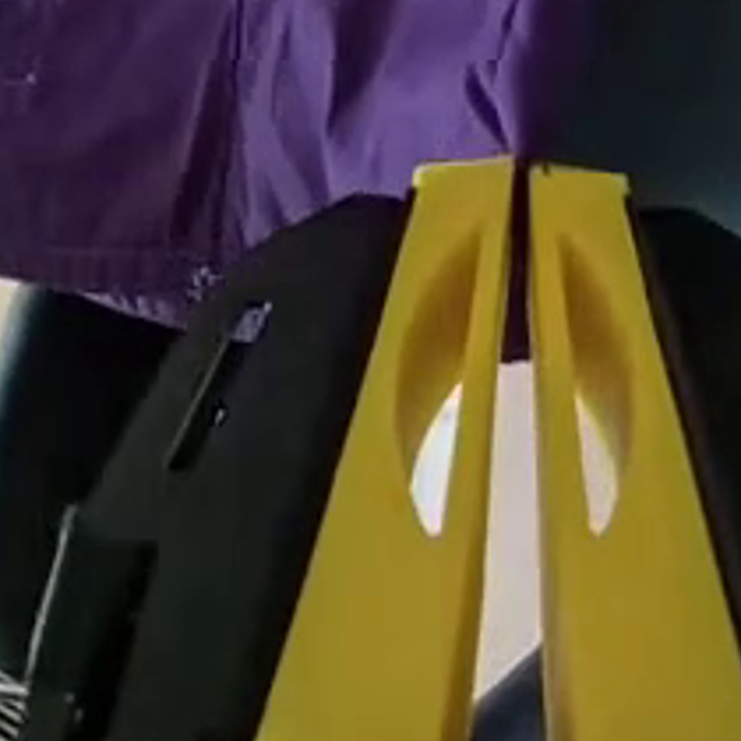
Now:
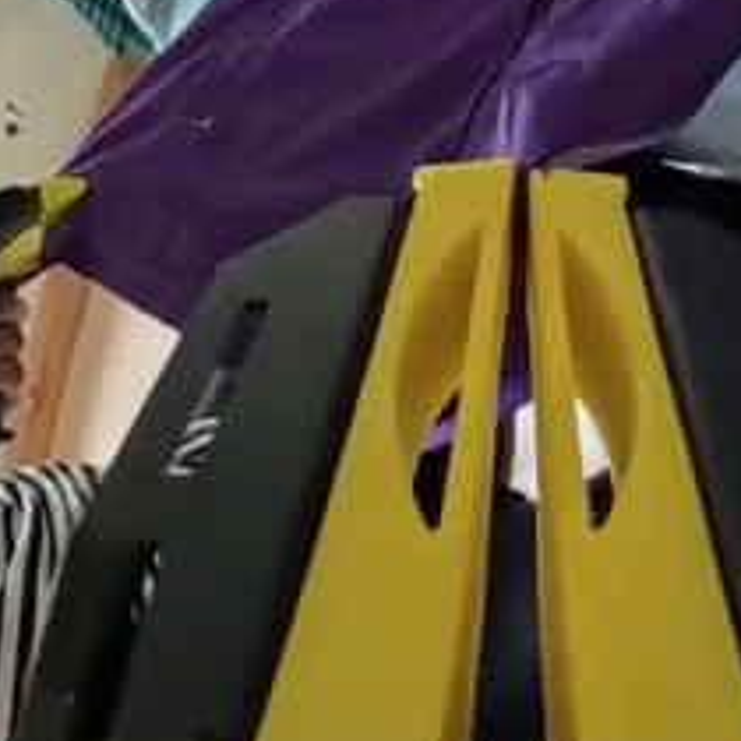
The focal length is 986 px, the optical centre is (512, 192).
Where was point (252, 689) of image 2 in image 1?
on the gripper
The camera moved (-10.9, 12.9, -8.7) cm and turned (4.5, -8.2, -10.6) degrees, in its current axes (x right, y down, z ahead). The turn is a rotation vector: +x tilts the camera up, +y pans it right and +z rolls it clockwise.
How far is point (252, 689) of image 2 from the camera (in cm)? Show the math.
In image 1: it moves with the camera, so can't triangulate
Depth: about 6.3 cm
